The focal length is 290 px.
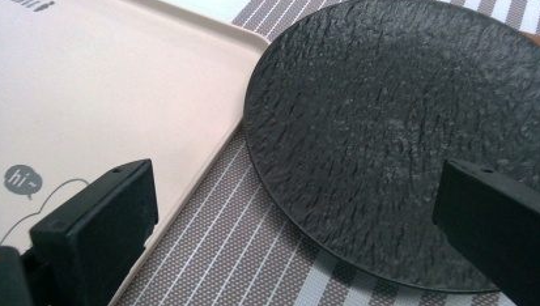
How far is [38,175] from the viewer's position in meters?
0.19

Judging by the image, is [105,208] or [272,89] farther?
[272,89]

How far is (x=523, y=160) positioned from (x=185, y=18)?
270 mm

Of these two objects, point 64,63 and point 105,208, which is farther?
point 64,63

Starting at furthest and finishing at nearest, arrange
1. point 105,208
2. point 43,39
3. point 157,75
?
1. point 43,39
2. point 157,75
3. point 105,208

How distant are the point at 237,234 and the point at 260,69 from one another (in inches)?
4.37

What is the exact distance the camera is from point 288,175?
0.17m

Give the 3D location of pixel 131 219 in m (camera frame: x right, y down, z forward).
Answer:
(-0.037, 0.018, 0.076)

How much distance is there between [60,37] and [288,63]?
21.4cm

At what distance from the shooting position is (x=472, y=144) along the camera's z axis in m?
0.18

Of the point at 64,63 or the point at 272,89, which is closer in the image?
the point at 272,89

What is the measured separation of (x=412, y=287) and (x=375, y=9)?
0.644 ft

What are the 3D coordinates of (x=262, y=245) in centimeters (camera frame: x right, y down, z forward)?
(-0.5, 5.4, 16.8)

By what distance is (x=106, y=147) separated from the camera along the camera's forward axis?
20.2 cm

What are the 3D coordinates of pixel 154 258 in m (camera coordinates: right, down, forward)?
(-0.068, 0.062, 0.167)

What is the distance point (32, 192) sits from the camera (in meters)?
0.19

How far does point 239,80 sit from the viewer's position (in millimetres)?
222

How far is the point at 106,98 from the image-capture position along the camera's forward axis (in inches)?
8.71

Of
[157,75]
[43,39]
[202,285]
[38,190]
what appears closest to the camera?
[202,285]

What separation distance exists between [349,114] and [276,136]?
0.05 meters

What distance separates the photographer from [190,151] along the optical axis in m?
0.20

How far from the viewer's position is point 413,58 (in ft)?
0.69

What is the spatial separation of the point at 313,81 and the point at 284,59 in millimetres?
27
